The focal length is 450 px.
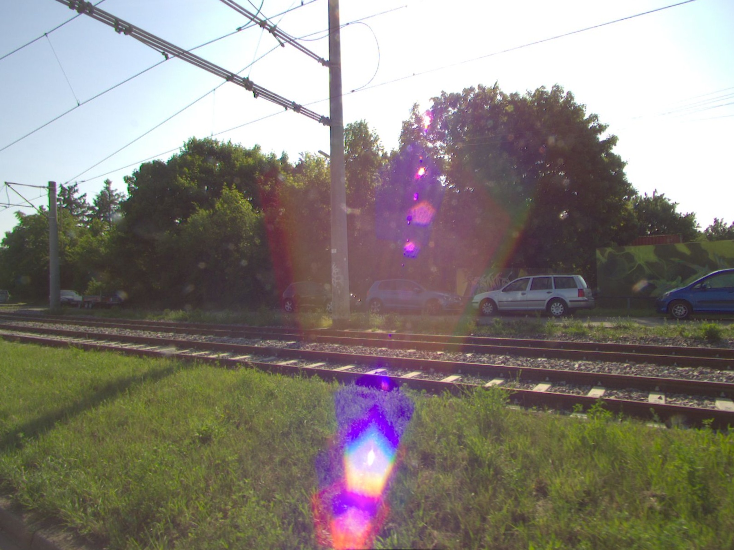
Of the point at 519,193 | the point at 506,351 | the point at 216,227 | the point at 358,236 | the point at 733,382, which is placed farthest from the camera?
the point at 519,193

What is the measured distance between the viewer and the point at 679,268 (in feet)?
69.0

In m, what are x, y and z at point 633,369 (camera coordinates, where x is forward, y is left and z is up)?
(6.15, -3.77, -1.29)

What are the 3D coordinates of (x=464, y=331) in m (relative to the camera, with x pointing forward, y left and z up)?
(11.13, -2.45, -1.37)

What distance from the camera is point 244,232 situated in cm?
2601

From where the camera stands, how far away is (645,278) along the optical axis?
21.9 meters

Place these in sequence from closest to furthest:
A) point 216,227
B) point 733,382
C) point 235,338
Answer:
point 733,382, point 235,338, point 216,227

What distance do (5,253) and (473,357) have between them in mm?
62611

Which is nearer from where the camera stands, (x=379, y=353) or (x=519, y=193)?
(x=379, y=353)

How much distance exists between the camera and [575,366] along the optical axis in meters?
6.62

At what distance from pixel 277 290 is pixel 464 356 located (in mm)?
19312

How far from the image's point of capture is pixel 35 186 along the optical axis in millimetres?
26555

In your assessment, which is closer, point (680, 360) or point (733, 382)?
point (733, 382)

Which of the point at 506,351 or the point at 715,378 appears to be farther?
the point at 506,351

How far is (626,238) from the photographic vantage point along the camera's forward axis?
129 feet

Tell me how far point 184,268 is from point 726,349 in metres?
27.6

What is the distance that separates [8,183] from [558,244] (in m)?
32.8

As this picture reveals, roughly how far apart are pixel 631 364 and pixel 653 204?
66.1m

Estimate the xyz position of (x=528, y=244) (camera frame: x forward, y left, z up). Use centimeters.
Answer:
(3022, -1102, 204)

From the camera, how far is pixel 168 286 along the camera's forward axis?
101 feet

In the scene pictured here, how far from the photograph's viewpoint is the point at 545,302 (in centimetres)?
1530

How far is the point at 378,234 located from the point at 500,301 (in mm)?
8858

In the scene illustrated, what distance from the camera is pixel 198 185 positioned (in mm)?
34635
